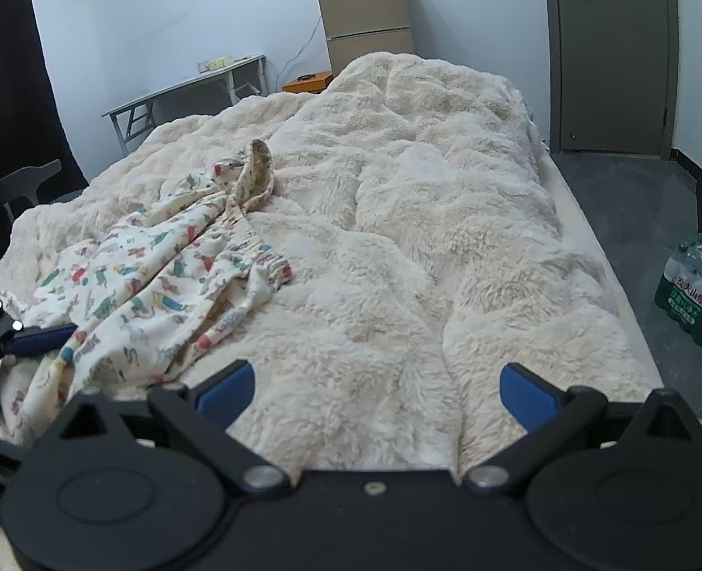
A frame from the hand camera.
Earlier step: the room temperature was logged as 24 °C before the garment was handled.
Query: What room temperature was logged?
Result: 24 °C
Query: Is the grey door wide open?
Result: No, it's closed
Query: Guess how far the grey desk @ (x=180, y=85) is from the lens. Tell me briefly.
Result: It's roughly 1.703 metres from the lens.
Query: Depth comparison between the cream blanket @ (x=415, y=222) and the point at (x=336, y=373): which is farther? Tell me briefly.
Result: The cream blanket @ (x=415, y=222), by depth.
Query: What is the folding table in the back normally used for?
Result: Putting things on
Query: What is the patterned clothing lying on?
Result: A fluffy cream blanket
